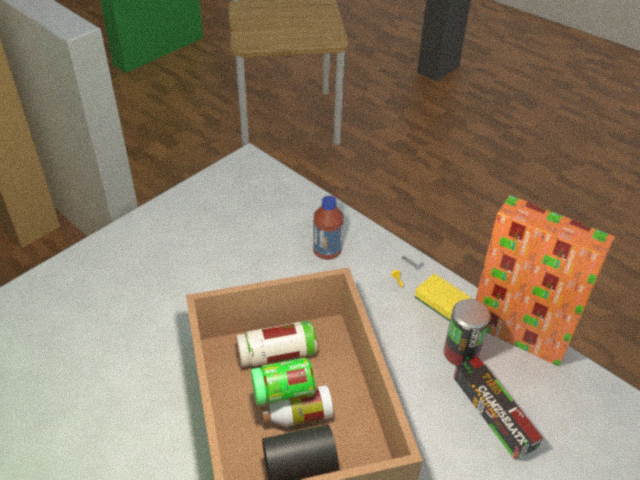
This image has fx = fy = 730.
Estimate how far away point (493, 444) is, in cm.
122.2
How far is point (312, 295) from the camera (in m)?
1.35
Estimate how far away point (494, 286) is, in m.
1.30
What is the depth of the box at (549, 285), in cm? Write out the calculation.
Real size: about 17.9 cm
Opposite edges: (486, 259), (587, 301)
Size in the image = sqrt((587 - 486)^2 + (301 - 259)^2) = 109 px
Distance from the camera = focal length * real size / size in the image = 730 * 17.9 / 109 = 119.9 cm
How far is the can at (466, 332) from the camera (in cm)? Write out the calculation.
Real size: about 6.3 cm
Opposite edges: (448, 328), (484, 337)
Size in the image = sqrt((484 - 448)^2 + (337 - 328)^2) = 37 px
Distance from the camera = focal length * real size / size in the image = 730 * 6.3 / 37 = 124.3 cm
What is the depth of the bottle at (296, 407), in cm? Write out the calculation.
Real size: about 11.4 cm
Opposite edges: (262, 415), (330, 401)
Size in the image = sqrt((330 - 262)^2 + (415 - 401)^2) = 69 px
Distance from the camera = focal length * real size / size in the image = 730 * 11.4 / 69 = 120.6 cm
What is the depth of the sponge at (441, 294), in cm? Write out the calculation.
Real size: about 6.2 cm
Opposite edges: (432, 309), (449, 284)
Size in the image = sqrt((449 - 432)^2 + (309 - 284)^2) = 30 px
Distance from the camera = focal length * real size / size in the image = 730 * 6.2 / 30 = 150.9 cm
